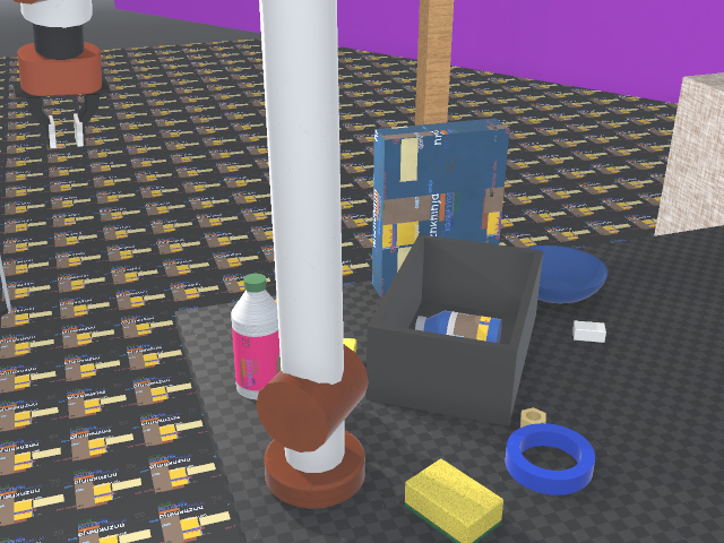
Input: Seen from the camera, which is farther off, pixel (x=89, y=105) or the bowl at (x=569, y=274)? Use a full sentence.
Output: Between pixel (x=89, y=105) and the bowl at (x=569, y=274), the greater distance from the camera belongs to the bowl at (x=569, y=274).
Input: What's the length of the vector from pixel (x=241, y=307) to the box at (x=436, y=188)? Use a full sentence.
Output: The segment joining pixel (x=241, y=307) and the box at (x=436, y=188) has a length of 41 centimeters.
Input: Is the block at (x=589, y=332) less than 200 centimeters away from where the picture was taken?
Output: Yes.
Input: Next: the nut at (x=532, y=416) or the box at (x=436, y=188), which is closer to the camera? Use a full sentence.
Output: Of the two, the nut at (x=532, y=416) and the box at (x=436, y=188), the one nearest the camera is the nut.
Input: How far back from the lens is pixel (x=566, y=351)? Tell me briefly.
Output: In camera coordinates, pixel (x=566, y=351) has a depth of 135 centimeters.
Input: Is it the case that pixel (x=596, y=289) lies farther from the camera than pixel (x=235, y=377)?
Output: Yes.
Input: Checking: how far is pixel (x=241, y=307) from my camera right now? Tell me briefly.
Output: Pixel (x=241, y=307) sits 119 centimeters from the camera.
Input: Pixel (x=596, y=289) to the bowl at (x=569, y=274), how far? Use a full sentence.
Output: Going straight from pixel (x=596, y=289) to the bowl at (x=569, y=274) covers 11 centimeters.
